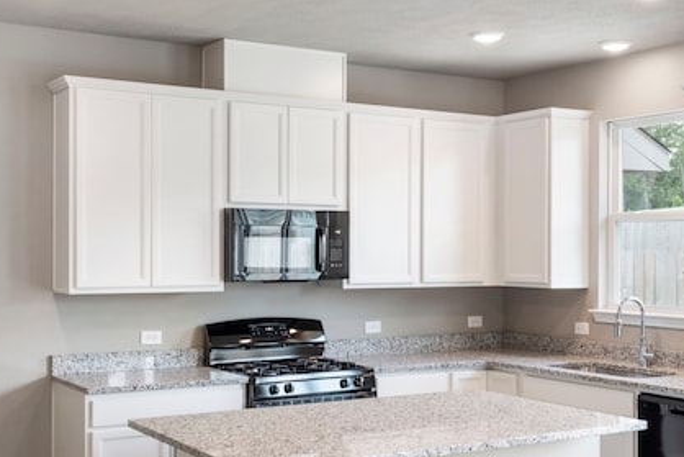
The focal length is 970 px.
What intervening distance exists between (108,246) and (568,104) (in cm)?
287

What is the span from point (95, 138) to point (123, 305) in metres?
0.92

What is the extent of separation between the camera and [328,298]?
19.0ft

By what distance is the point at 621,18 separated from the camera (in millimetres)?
4676

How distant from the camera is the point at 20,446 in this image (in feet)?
16.3

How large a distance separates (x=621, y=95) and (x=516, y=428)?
2922 mm

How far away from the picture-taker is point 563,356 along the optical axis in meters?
5.80

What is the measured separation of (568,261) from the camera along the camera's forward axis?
5660 mm

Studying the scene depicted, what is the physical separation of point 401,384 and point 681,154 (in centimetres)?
199

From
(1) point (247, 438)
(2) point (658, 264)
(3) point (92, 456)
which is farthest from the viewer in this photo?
(2) point (658, 264)

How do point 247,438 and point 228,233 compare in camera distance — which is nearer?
point 247,438

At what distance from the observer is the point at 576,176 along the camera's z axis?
18.7ft

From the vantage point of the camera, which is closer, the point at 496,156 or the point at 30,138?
the point at 30,138

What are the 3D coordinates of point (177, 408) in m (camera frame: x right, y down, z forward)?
(-0.78, 0.86, 4.67)

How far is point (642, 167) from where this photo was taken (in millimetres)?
5536

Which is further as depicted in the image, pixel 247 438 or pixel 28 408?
pixel 28 408

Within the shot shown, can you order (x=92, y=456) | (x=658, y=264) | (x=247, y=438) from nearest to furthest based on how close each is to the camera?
1. (x=247, y=438)
2. (x=92, y=456)
3. (x=658, y=264)

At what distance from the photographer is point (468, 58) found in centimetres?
570

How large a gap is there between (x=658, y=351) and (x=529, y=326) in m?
1.13

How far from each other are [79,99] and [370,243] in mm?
1792

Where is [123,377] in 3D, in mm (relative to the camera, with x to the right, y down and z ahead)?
(-1080, 738, 4866)

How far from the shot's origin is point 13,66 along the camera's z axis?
4992mm

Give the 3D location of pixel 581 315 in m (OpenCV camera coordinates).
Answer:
(1.45, 0.52, 5.81)
